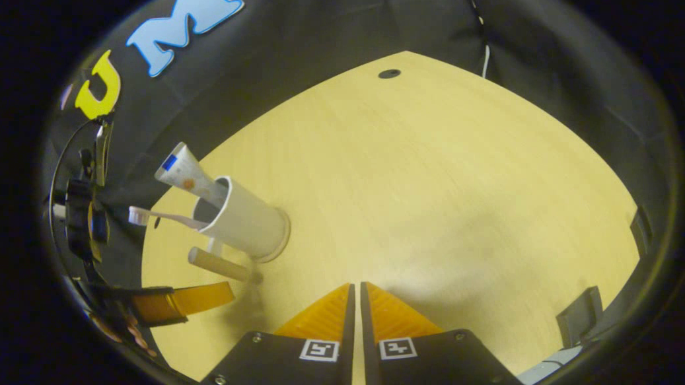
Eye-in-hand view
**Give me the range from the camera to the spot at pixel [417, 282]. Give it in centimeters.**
Depth: 19.2 cm.

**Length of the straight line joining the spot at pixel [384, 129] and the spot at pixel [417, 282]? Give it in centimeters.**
Approximately 27.0 cm.

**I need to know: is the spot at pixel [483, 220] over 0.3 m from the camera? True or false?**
false

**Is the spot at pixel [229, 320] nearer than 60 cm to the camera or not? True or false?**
true

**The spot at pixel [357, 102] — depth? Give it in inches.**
16.4 in, roughly.

